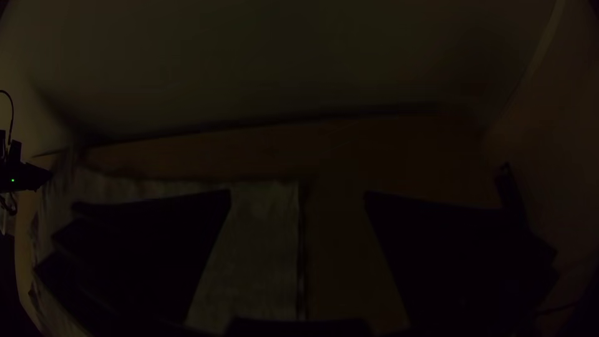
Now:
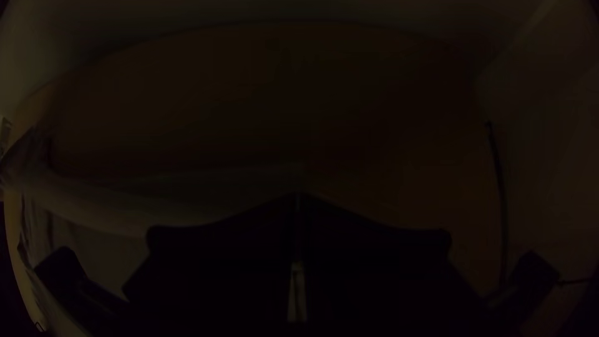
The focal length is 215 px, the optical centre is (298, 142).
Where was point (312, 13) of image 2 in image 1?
[315, 103]
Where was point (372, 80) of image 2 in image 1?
[379, 183]
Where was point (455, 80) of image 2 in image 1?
[470, 156]
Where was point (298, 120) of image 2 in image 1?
[300, 240]
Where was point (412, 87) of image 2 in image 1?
[423, 181]
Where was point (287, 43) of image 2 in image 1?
[288, 147]
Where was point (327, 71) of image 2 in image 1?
[330, 180]
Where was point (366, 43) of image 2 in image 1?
[373, 136]
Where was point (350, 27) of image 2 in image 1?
[356, 118]
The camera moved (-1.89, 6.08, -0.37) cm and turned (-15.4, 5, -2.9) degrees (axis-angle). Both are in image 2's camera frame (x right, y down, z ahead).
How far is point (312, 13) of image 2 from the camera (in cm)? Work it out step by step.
Same point in image 1: (315, 103)
Lens distortion: too large to triangulate
Estimated depth: about 27.8 cm
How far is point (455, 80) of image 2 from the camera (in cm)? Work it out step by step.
Same point in image 1: (470, 156)
Lens distortion: too large to triangulate
Estimated depth: about 25.6 cm
